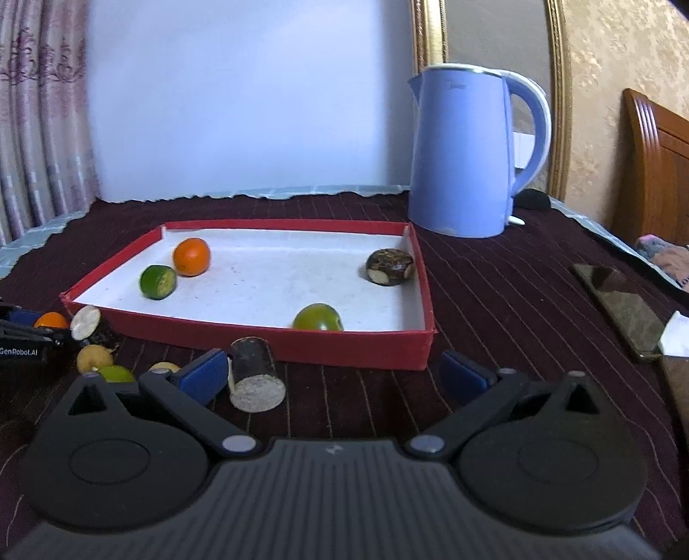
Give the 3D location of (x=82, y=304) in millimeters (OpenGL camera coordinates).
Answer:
(-218, -27, -216)

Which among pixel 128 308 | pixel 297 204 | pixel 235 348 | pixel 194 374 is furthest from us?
pixel 297 204

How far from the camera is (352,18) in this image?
67.5 centimetres

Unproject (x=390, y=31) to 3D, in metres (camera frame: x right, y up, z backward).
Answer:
(0.156, 0.652, -0.675)

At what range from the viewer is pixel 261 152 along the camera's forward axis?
2.963 feet

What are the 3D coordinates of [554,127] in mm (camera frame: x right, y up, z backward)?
(561, 369, -608)

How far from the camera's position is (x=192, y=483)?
43mm

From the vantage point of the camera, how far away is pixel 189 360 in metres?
0.214

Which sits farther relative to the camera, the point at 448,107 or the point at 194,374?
the point at 448,107

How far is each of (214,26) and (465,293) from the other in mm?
1025

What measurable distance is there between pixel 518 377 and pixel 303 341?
0.137 metres

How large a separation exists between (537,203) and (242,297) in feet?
1.747

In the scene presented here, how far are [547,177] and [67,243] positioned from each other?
1.114 meters

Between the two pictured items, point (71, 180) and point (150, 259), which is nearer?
point (150, 259)

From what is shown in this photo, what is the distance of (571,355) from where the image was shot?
0.191 m

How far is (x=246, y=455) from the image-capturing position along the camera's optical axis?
5.4 cm

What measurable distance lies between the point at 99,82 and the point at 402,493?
145.6 cm

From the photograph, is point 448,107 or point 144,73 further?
point 144,73

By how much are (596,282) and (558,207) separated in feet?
1.188

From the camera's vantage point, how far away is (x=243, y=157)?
0.917 m

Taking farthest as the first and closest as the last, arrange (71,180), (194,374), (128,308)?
(71,180)
(128,308)
(194,374)

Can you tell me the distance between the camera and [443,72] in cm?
33.7

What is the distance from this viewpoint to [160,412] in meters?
0.069
